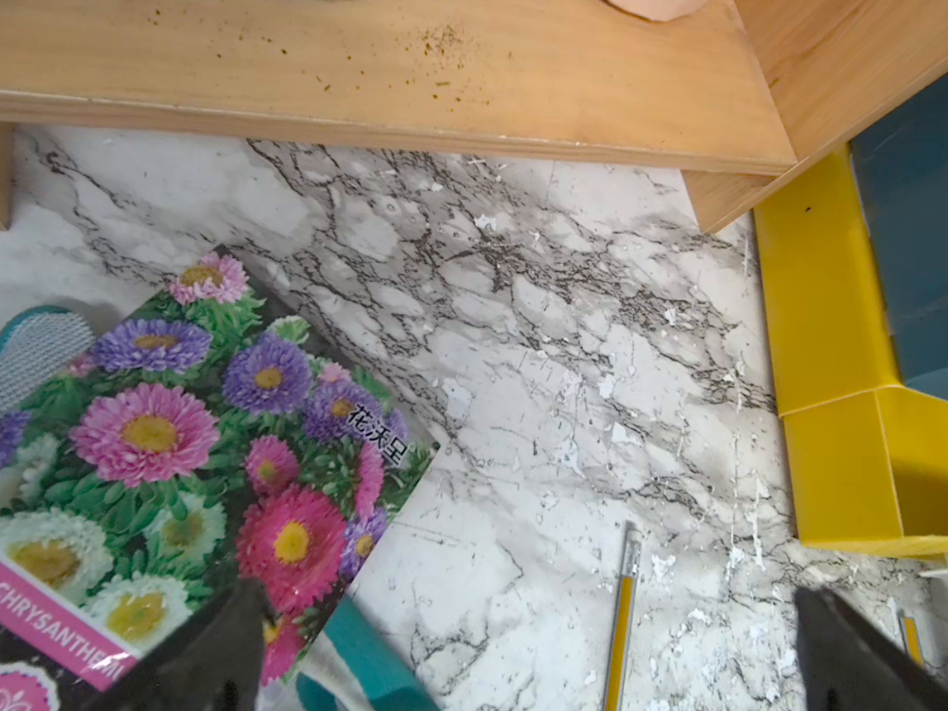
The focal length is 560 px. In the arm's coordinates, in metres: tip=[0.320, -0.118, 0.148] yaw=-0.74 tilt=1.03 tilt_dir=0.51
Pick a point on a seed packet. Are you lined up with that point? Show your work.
Seed packet: pixel (172, 448)
Where the gripper would land if lowered vertically: (361, 611)
Offset right in the picture ≈ -0.067 m
Offset up in the picture ≈ 0.043 m
Picture right, in the arm's axes = (cos(yaw), sin(yaw)) = (cos(-0.74), sin(-0.74)) = (0.738, -0.674)
Picture up, in the arm's axes = (-sin(yaw), cos(yaw)) = (0.674, 0.738)
Move = offset right × picture right + offset up × picture up = -0.067 × (0.738, -0.674) + 0.043 × (0.674, 0.738) = (-0.020, 0.077) m
Goal = tip + move = (0.320, -0.118) + (-0.020, 0.077) = (0.300, -0.041) m
Distance to move = √((-0.020)² + 0.077²) = 0.080 m
Lined up (within 0.02 m)? 0.080 ≥ 0.02, so no
